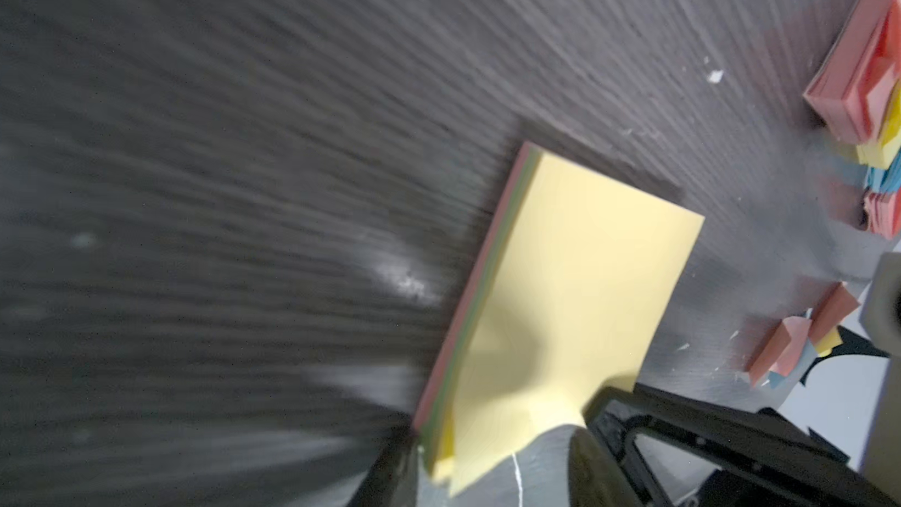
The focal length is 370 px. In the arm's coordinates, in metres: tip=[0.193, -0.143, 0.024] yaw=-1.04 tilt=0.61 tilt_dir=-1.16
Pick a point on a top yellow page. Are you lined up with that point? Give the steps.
Top yellow page: at (570, 294)
Spot straight below the gripper: (479, 443)
Gap right in the picture ≈ 0.028 m
Gap up in the picture ≈ 0.034 m
Picture right, in the arm's axes = (cos(yaw), sin(yaw)) = (cos(-1.04), sin(-1.04)) = (0.506, -0.862)
Picture up, in the arm's axes = (-sin(yaw), cos(yaw)) = (0.862, 0.506)
Move = gap right · picture right + gap up · picture up = 0.028 · (0.506, -0.862) + 0.034 · (0.862, 0.506) = (0.043, -0.007) m
Goal = tip + move = (0.193, -0.143) + (0.043, -0.007) = (0.236, -0.150) m
Length of the move = √(0.043² + (-0.007)²) = 0.044 m
Lined up (within 0.02 m)? 0.044 ≥ 0.02, so no
